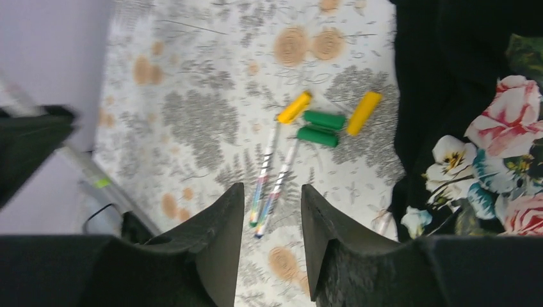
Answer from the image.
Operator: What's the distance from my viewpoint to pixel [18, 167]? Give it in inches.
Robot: ~7.0 inches
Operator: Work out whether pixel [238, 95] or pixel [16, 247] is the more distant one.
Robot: pixel [238, 95]
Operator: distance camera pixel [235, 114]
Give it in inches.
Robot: ~13.3 inches
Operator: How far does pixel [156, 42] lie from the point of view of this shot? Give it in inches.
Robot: ~16.2 inches
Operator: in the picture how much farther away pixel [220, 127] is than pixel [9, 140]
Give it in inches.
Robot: ~7.2 inches
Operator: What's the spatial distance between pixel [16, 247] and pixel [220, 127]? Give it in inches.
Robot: ~12.8 inches
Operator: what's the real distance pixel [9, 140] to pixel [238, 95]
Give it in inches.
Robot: ~8.3 inches
